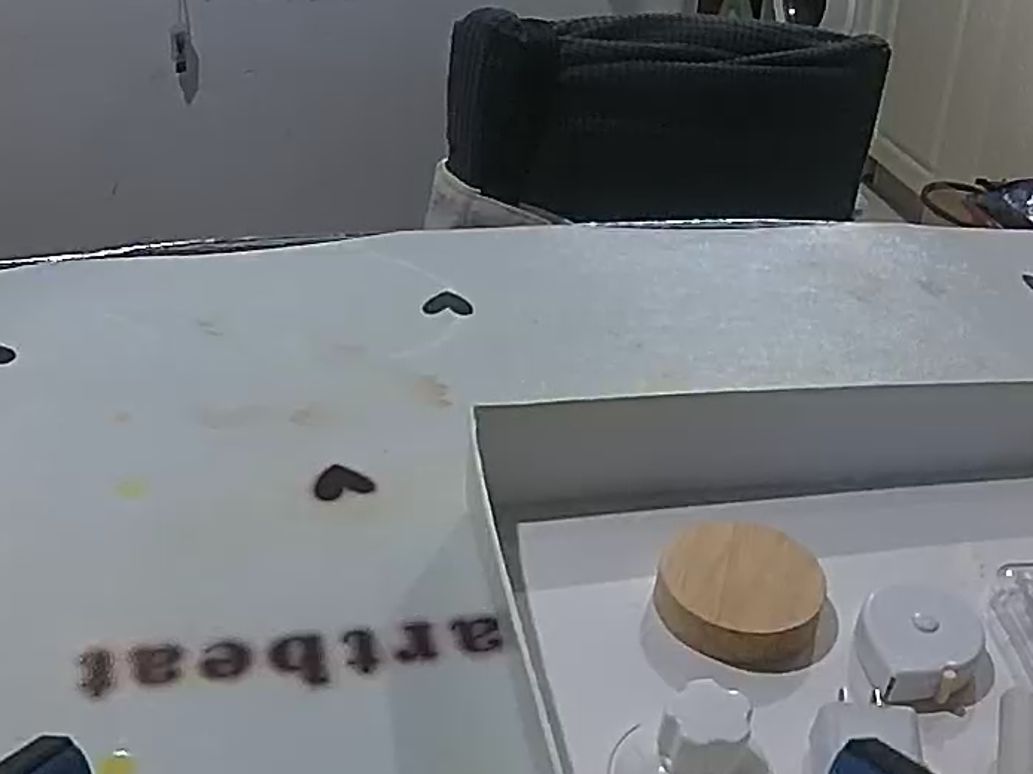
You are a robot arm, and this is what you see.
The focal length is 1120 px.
Input: Estimate the width of the cork coaster at (739, 596): is it below 3 cm? Write 1 for yes and 0 for no.
Output: 0
Input: Which direction, right or left, gets the white box at (895, 481) over to the cork coaster at (739, 596)?
Output: left
